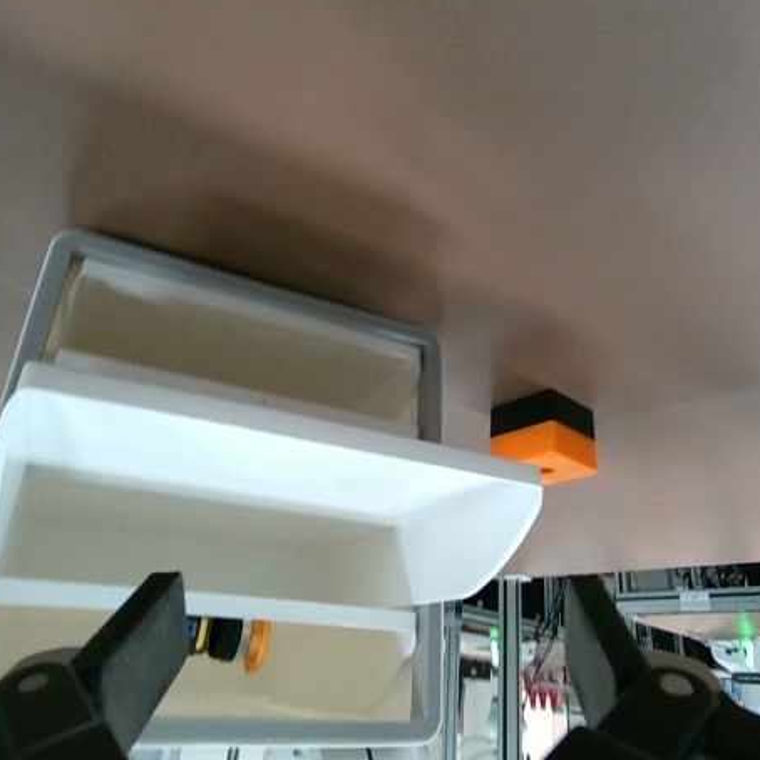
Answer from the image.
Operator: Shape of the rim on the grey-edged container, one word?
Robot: Rectangular
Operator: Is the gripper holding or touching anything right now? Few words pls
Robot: Nothing, jaws are open
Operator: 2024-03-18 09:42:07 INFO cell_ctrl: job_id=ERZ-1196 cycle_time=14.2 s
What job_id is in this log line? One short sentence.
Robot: The job_id is ERZ-1196.
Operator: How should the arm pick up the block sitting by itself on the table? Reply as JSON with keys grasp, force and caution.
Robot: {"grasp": "pinch across two opposite sides", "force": "light to moderate", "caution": "keep the fingers clear of the nearby white bin"}
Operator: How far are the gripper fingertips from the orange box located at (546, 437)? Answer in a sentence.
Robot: The gap from the gripper tips to the orange box located at (546, 437) is around 443 mm.
